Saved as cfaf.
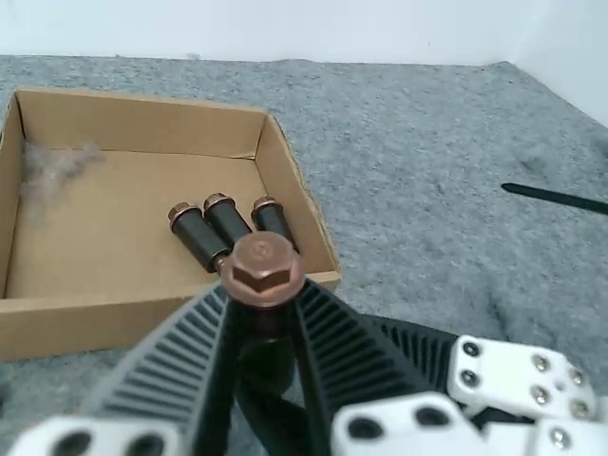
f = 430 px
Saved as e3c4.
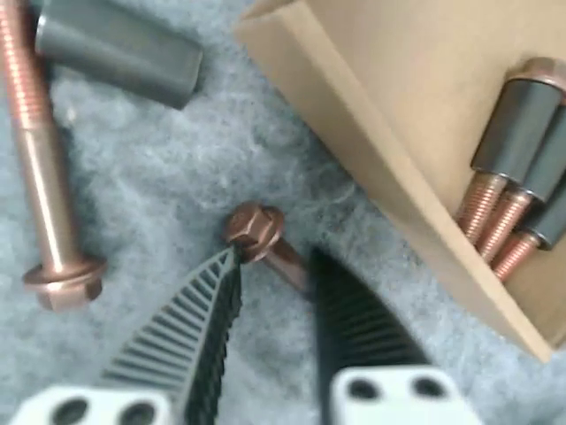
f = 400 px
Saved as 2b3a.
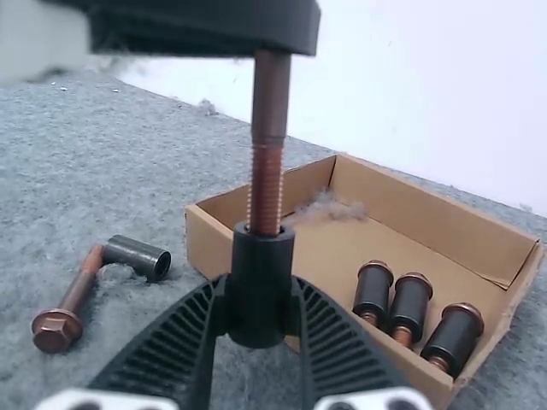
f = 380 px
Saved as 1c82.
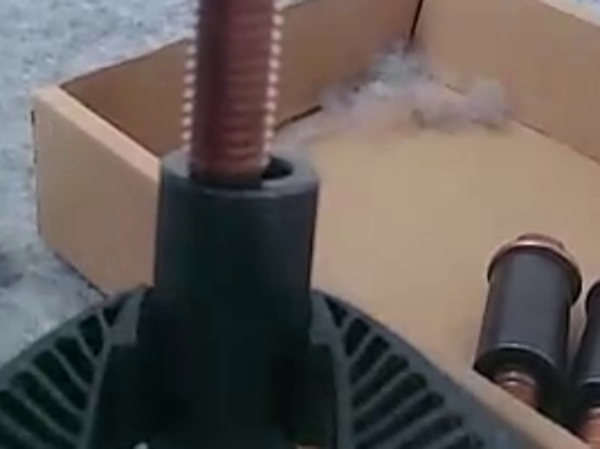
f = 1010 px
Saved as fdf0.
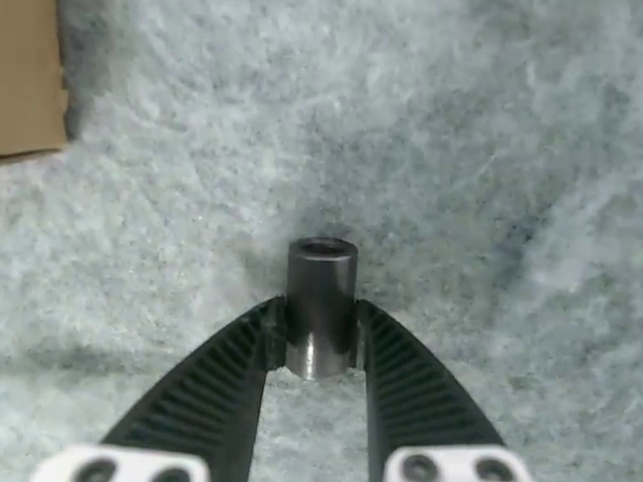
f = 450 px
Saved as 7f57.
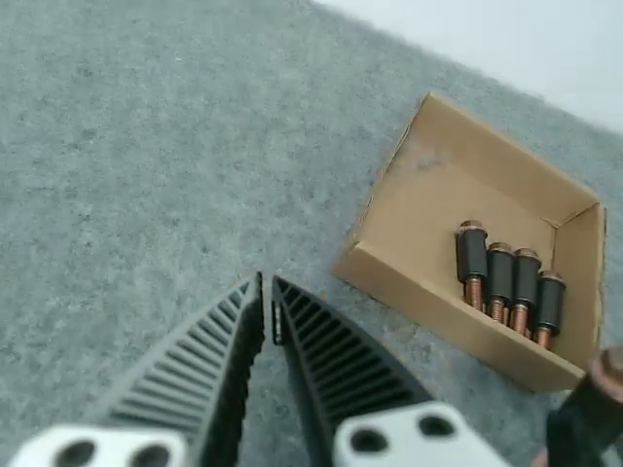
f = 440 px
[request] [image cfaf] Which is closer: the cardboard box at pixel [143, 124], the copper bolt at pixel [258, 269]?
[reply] the copper bolt
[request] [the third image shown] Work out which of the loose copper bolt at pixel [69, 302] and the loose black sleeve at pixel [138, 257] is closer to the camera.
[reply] the loose copper bolt
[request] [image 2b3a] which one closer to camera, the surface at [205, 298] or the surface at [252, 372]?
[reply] the surface at [205, 298]
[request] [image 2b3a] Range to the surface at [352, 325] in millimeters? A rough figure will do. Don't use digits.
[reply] ninety-eight millimetres
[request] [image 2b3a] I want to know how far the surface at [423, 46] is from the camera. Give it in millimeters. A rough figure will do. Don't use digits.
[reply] four hundred ten millimetres
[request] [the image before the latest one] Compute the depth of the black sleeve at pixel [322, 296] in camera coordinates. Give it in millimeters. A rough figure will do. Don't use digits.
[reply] one hundred twelve millimetres
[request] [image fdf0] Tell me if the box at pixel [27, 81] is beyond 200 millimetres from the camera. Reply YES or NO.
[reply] NO
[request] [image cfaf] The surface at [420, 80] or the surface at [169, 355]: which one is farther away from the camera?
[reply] the surface at [420, 80]
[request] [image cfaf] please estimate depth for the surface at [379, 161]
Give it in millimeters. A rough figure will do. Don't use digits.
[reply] four hundred twelve millimetres
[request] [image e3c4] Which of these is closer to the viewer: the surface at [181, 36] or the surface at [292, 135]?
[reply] the surface at [181, 36]
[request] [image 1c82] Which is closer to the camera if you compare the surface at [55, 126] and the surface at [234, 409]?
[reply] the surface at [234, 409]
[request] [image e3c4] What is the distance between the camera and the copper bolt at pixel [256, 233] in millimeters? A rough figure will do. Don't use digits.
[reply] one hundred twenty-one millimetres
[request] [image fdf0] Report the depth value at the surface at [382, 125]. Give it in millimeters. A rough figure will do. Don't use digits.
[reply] one hundred seventeen millimetres
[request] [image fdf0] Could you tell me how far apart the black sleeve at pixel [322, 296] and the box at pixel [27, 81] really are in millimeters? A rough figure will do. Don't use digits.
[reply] eighty-three millimetres
